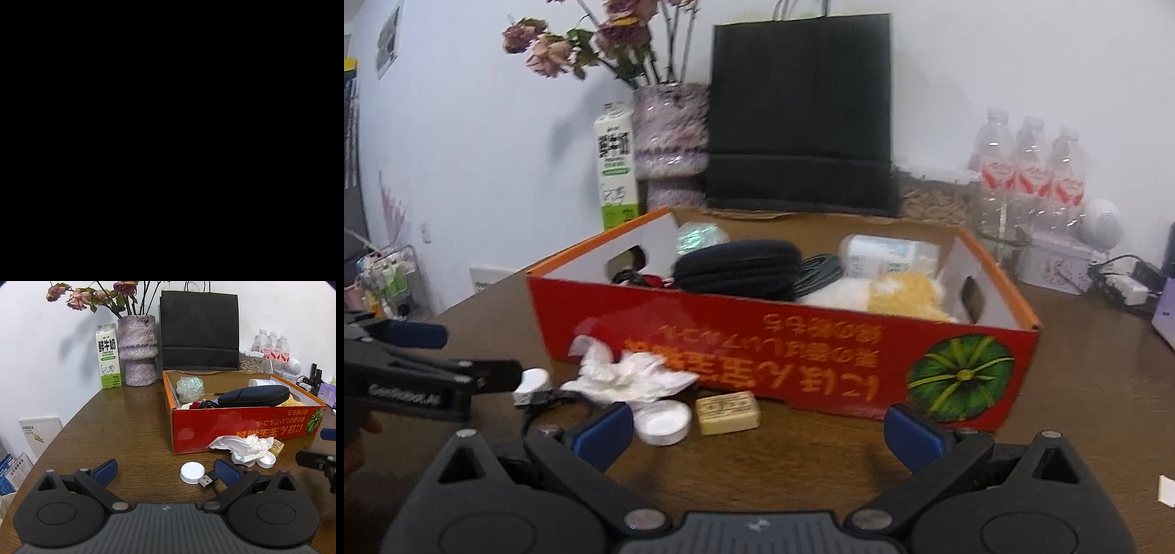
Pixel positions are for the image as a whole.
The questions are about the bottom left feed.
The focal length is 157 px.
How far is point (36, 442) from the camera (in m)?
0.79
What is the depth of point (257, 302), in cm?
43.6
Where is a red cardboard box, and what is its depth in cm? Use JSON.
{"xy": [242, 428], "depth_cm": 19.9}
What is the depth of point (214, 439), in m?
0.21
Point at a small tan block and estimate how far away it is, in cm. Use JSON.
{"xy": [276, 447], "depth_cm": 19.8}
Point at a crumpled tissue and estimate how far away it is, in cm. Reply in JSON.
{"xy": [243, 447], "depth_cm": 17.1}
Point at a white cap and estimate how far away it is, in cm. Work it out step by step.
Position in the image: (192, 472)
Edge pixels: (180, 469), (203, 476)
Size in the image = √((203 - 180)² + (476 - 469)²) = 24 px
Actual size ≈ 2.8 cm
Distance from the camera = focal length × actual size / size in the image = 157 × 2.8 / 24 = 18.3 cm
